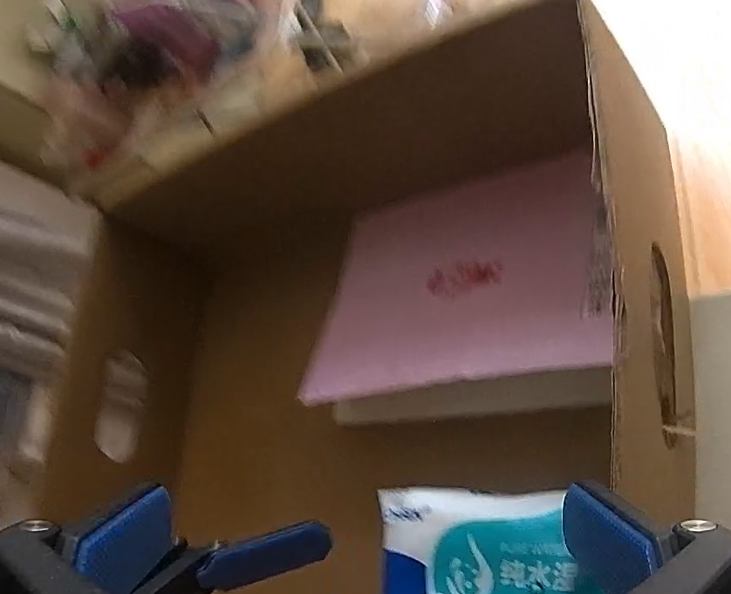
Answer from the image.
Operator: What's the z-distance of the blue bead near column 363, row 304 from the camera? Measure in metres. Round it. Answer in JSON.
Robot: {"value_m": null}
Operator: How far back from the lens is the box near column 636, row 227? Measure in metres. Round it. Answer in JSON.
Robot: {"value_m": 0.20}
